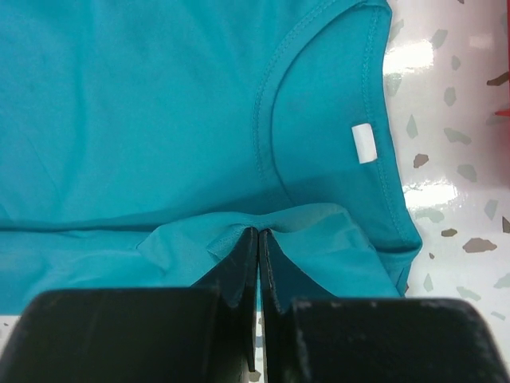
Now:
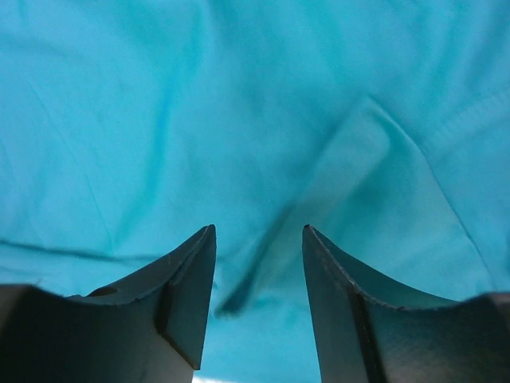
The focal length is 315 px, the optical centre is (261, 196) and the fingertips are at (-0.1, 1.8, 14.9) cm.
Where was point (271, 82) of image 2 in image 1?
[152, 27]
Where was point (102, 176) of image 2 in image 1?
[42, 138]
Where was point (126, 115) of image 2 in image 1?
[51, 81]
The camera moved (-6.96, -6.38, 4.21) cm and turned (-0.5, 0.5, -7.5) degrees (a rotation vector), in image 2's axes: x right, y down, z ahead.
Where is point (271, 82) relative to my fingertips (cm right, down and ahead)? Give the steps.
In image 1: (152, 27)
Lens distortion: small
With the camera's turn undone = (152, 27) rotated by (0.5, -0.5, 7.5) degrees = (172, 10)
Disparity in x = 172 − 271 = -99 px
Pixels from centre = 172 − 261 = -89 px
Depth = (focal length × move right − pixels from centre × move ahead) ÷ disparity = (315 × (-6.96) − (-89) × 4.21) ÷ (-99) = (-2192.4 − (-374.69)) ÷ (-99) = -1817.71 ÷ (-99) = 18.4 cm
Right of the camera = (x − centre x) × depth ÷ focal length = (271 − 261) × 18.4 ÷ 315 = 0.6 cm
Down from the camera = (y − centre y) × depth ÷ focal length = (82 − 196) × 18.4 ÷ 315 = -6.7 cm
Offset = (right, down, depth) − fingertips = (0.6, -6.7, 18.4) − (-0.1, 1.8, 14.9) = (0.7, -8.5, 3.5) cm
Between the fingers? no
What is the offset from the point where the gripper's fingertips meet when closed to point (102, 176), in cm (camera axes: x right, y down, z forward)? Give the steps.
In image 1: (42, 138)
Lens distortion: small
With the camera's turn undone = (42, 138) rotated by (0.5, -0.5, 7.5) degrees = (47, 106)
Disparity in y = 106 − 176 = -70 px
Pixels from centre = 106 − 196 = -90 px
Depth = (focal length × move down − pixels from centre × move ahead) ÷ disparity = (315 × (-6.38) − (-90) × 4.21) ÷ (-70) = (-2009.7 − (-378.9)) ÷ (-70) = -1630.8 ÷ (-70) = 23.3 cm
Right of the camera = (x − centre x) × depth ÷ focal length = (102 − 261) × 23.3 ÷ 315 = -11.8 cm
Down from the camera = (y − centre y) × depth ÷ focal length = (176 − 196) × 23.3 ÷ 315 = -1.5 cm
Offset = (right, down, depth) − fingertips = (-11.8, -1.5, 23.3) − (-0.1, 1.8, 14.9) = (-11.7, -3.3, 8.4) cm
Between the fingers? no
